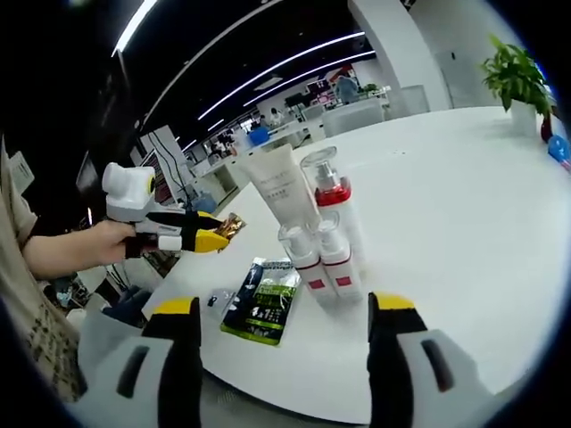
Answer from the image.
Question: I need the actual distance from the surface at (395,78) to the surface at (229,305), not the on-screen one. Give it in meters. Format: JSON
Answer: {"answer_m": 2.707}

Question: Tell me if the surface at (336,127) is farther away than the surface at (297,191). Format: JSON
Answer: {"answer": true}

Question: what is distance of the surface at (403,105) to the camera
Give it in meters. Format: JSON
Answer: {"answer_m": 1.275}

Question: Tell me which of the surface at (434,229) and the surface at (229,305) is more distant from the lens. Format: JSON
Answer: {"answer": "surface at (229,305)"}

